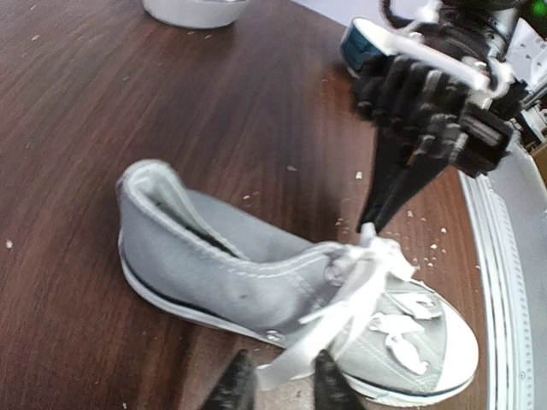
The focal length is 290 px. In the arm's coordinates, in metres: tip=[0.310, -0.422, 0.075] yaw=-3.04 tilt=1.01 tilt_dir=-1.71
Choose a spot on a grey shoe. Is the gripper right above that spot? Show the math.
Grey shoe: at (215, 266)
Going straight down, the gripper lands at: (277, 362)
Gap right in the picture ≈ -0.026 m
Gap up in the picture ≈ 0.034 m
Picture right, in the arm's axes = (cos(yaw), sin(yaw)) = (cos(-3.04), sin(-3.04)) = (-0.995, -0.101)
Picture up, in the arm's axes = (-sin(yaw), cos(yaw)) = (0.101, -0.995)
Move = gap right × picture right + gap up × picture up = -0.026 × (-0.995, -0.101) + 0.034 × (0.101, -0.995) = (0.029, -0.031) m
Target = tip + move = (0.310, -0.422) + (0.029, -0.031) = (0.339, -0.453) m
Distance to move = √(0.029² + (-0.031)²) = 0.042 m
Lined up (within 0.02 m)? 0.042 ≥ 0.02, so no
